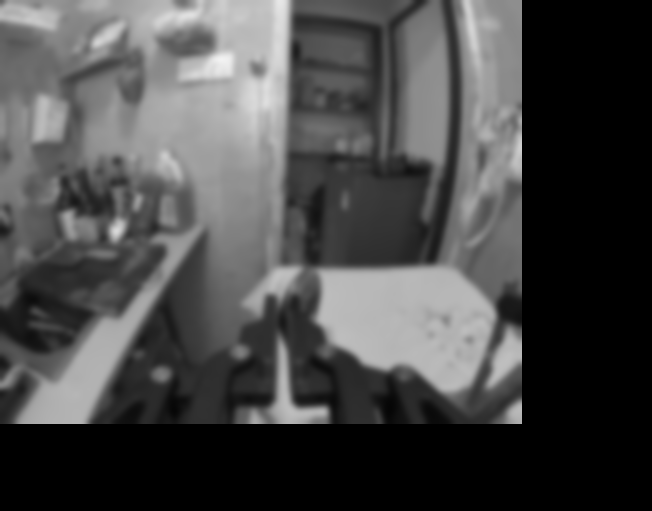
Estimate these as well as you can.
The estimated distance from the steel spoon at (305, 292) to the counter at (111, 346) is 370 mm.
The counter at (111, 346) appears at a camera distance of 313 mm.
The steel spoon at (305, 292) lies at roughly 121 mm from the camera.
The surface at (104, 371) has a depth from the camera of 261 mm.
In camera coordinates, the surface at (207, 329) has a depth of 966 mm.
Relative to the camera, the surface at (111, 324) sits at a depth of 358 mm.
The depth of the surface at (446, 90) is 949 mm.
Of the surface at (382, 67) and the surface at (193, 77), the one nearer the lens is the surface at (193, 77).
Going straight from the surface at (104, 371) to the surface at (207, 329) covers 751 mm.
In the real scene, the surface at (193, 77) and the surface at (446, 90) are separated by 1218 mm, point to point.
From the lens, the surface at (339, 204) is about 1323 mm away.
